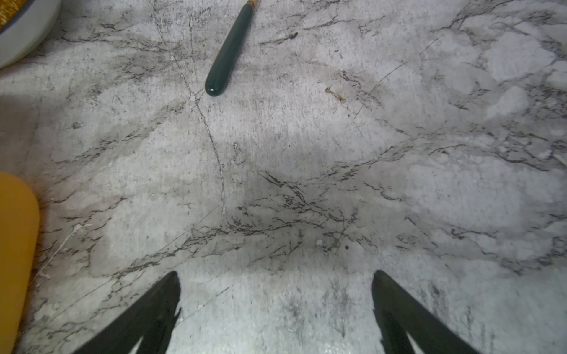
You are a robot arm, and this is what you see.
Find the gripper-frame vertical offset from the pointing axis to the dark green handle at (217, 79). (Unit: meters) Count down as positive. -0.079
Gripper needs to go left or right to reach the dark green handle at (217, 79)? left
How far does the arm still need to advance before the fingertips are even with the dark green handle at (217, 79), in meters? 0.113
